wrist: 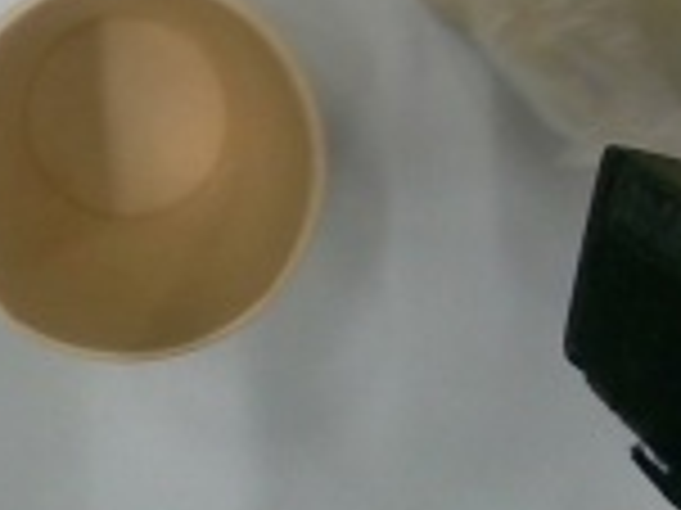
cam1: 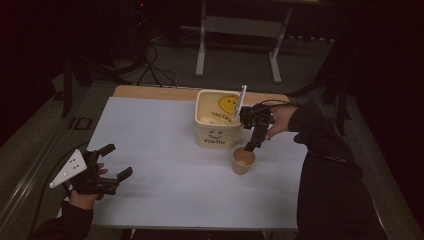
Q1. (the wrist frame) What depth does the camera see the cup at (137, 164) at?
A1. Roughly 25.5 cm.

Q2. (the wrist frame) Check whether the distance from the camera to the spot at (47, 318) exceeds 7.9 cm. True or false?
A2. True.

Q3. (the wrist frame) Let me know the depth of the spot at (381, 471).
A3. The depth is 29.7 cm.

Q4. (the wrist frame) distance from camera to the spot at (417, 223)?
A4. Looks like 27.9 cm.

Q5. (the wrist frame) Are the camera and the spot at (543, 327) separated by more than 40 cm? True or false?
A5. False.

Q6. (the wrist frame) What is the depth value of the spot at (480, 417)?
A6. Around 29.8 cm.

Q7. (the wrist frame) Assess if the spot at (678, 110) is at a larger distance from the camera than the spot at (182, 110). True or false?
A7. False.

